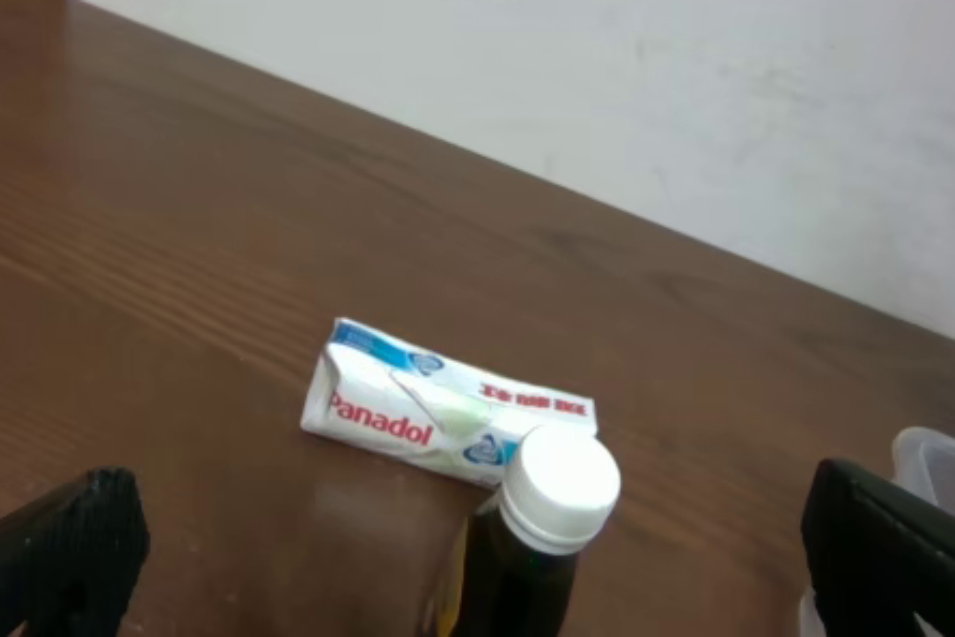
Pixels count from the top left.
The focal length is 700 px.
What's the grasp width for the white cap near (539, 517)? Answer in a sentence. To grasp the white cap near (539, 517), the gripper must open about 2.9 cm.
